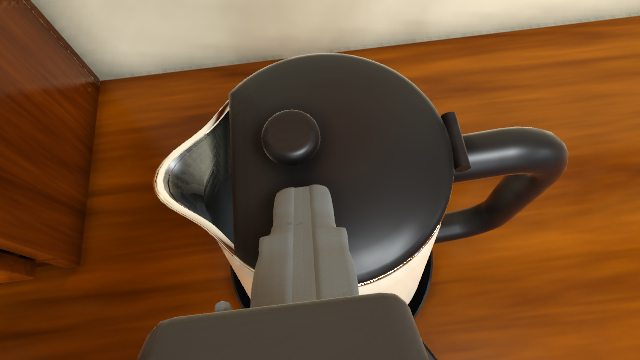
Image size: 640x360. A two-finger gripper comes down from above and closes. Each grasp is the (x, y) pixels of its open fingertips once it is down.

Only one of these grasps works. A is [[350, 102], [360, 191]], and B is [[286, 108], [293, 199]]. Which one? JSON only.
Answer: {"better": "B", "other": "misses"}

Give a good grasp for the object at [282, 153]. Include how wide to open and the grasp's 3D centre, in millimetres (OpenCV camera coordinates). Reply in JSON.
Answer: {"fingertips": [[243, 165], [345, 138]], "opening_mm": 46, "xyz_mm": [-11, -12, 178]}

